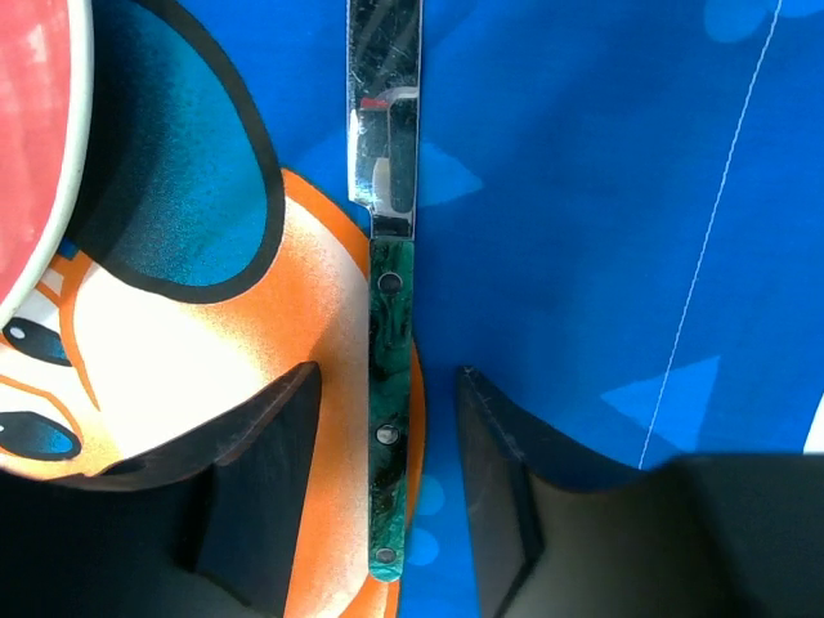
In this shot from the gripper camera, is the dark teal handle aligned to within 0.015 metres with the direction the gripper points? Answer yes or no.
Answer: no
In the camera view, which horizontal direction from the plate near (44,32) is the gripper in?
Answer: right
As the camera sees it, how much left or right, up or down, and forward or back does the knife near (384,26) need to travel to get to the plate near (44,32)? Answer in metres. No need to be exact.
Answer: left: 0.07, down: 0.01, back: 0.01
